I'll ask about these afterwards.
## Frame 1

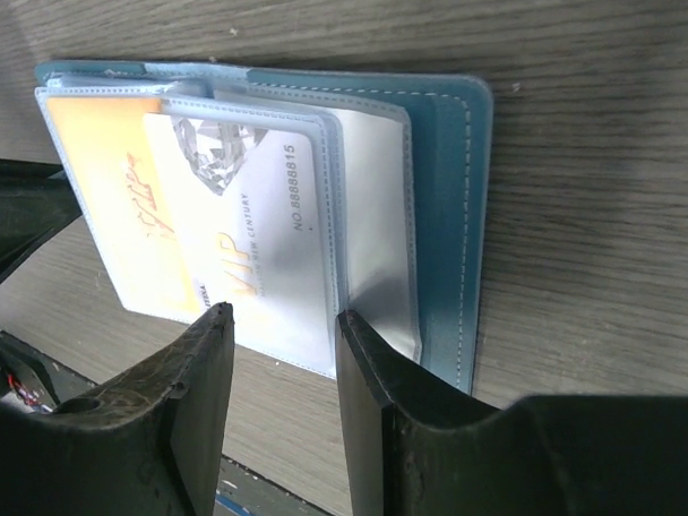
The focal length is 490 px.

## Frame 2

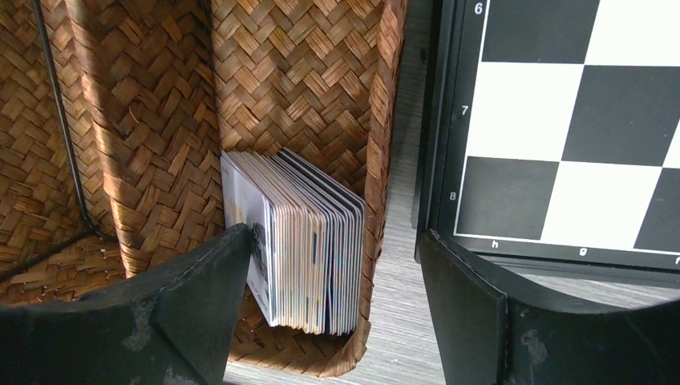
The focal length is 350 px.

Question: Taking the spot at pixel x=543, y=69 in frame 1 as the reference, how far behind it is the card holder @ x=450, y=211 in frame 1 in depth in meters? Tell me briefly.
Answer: 0.022 m farther.

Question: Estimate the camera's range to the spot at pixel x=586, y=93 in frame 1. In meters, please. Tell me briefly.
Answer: It's about 0.092 m away.

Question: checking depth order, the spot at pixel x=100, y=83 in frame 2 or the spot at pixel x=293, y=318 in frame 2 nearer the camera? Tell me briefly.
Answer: The spot at pixel x=100, y=83 in frame 2, by the look of it.

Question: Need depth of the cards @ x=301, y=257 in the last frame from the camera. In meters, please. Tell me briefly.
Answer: Depth: 0.128 m.

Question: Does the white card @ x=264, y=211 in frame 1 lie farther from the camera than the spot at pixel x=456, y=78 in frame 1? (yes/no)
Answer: Yes

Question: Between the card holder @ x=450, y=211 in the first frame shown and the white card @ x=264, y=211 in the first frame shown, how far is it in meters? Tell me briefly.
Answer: I get 0.049 m.

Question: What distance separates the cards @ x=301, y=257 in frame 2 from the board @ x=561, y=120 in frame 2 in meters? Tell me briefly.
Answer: It's about 0.109 m.

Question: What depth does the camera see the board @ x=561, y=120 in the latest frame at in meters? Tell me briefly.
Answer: Roughly 0.128 m.

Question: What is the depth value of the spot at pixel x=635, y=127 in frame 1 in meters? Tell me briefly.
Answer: About 0.092 m from the camera.

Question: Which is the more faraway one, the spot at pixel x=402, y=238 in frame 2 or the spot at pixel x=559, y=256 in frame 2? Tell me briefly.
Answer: The spot at pixel x=402, y=238 in frame 2 is further.

